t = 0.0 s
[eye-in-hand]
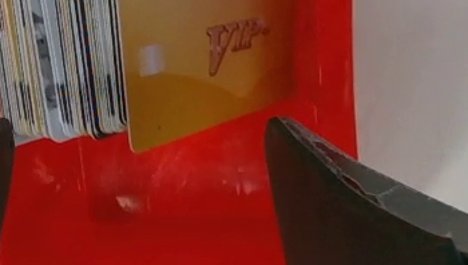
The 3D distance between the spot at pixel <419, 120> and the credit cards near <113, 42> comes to 5 in.
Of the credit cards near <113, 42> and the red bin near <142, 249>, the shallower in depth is the credit cards.
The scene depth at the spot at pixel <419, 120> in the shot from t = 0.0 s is 9 in.
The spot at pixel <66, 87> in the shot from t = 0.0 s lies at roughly 7 in from the camera.
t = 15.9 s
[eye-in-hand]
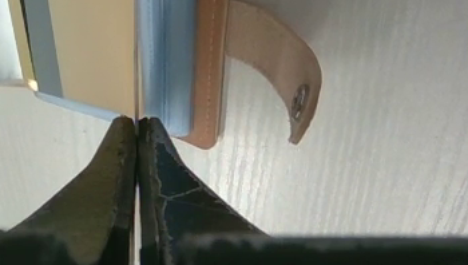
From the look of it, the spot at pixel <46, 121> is 10 in from the camera.
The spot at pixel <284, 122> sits 8 in from the camera.
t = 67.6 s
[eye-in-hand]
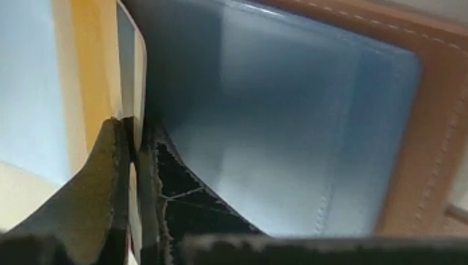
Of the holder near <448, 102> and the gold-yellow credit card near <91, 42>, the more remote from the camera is the gold-yellow credit card.
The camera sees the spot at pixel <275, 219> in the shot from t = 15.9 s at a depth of 9 in.
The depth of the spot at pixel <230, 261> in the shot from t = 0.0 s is 9 in.
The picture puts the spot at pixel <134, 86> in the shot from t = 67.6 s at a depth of 6 in.
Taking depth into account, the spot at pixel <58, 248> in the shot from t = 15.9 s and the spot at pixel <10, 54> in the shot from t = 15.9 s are 8 in apart.
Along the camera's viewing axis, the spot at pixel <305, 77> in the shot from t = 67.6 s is 5 in out.
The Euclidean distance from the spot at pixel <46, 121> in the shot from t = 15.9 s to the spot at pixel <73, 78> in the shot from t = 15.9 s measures 2 in.
